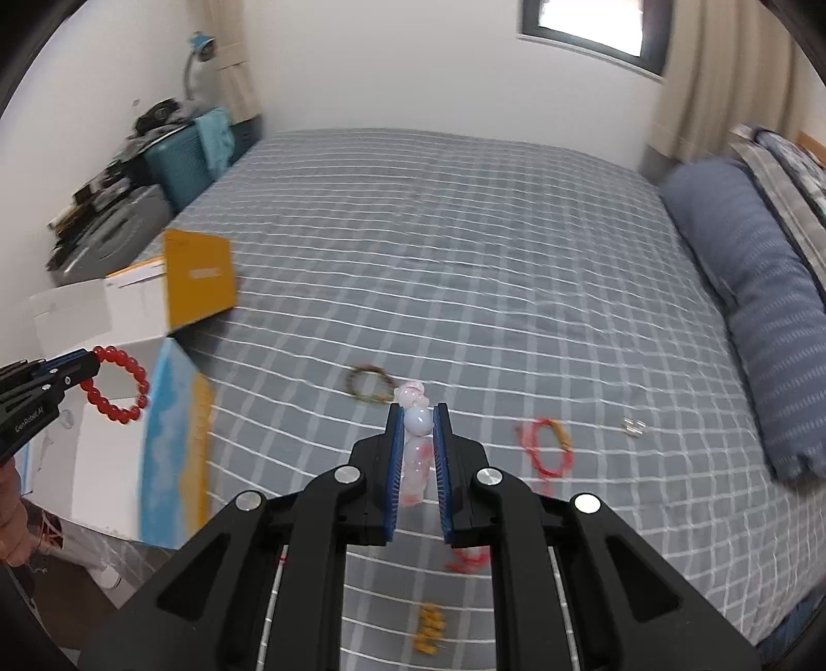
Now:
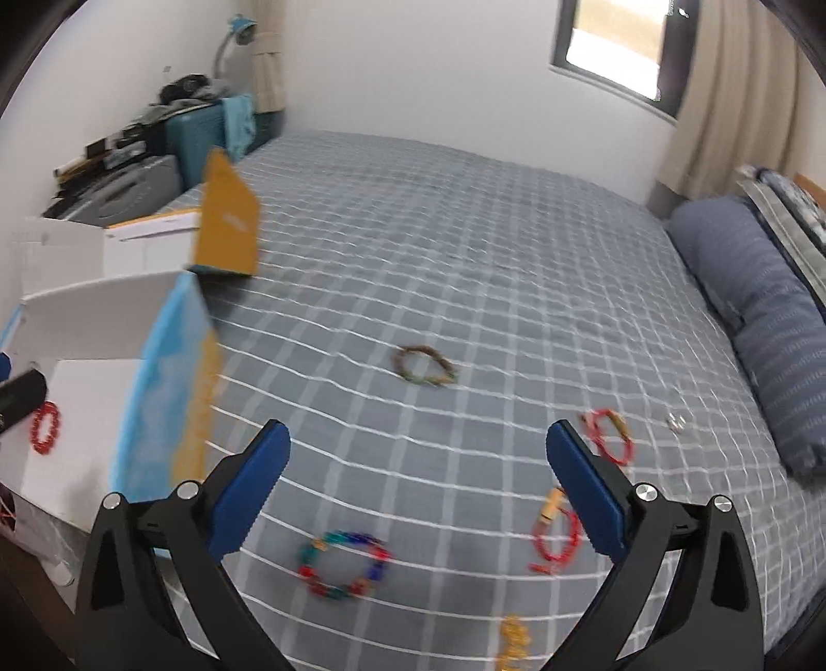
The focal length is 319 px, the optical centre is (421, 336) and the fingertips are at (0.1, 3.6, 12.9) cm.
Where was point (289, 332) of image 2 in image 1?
[263, 361]
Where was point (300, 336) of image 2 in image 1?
[271, 365]
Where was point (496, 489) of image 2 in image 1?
[422, 497]
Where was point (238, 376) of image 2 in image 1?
[225, 405]
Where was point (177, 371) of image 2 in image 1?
[174, 417]
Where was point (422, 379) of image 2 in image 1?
[369, 397]
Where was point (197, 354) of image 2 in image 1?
[189, 398]
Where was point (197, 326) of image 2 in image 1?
[184, 376]
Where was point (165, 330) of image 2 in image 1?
[159, 391]
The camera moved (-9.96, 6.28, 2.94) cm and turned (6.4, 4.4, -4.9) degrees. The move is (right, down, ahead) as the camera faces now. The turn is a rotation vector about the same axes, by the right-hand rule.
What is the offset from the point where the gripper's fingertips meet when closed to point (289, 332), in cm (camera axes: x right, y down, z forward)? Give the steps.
In image 1: (263, 361)
Lens distortion: too large to triangulate
Estimated depth ≈ 34.7 cm
Right of the camera ≈ -15.2 cm
Down from the camera ≈ -0.5 cm
Offset = (right, down, depth) - fingertips = (-15.2, -0.5, 34.7) - (0.1, 3.6, 12.9) = (-15.3, -4.1, 21.8) cm
Between the fingers? no
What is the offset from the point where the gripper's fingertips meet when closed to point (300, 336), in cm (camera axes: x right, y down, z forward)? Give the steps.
In image 1: (271, 365)
Lens distortion: too large to triangulate
Estimated depth ≈ 34.4 cm
Right of the camera ≈ -13.8 cm
Down from the camera ≈ 0.0 cm
Offset = (right, down, depth) - fingertips = (-13.8, 0.0, 34.4) - (0.1, 3.6, 12.9) = (-13.9, -3.6, 21.5) cm
Between the fingers? no
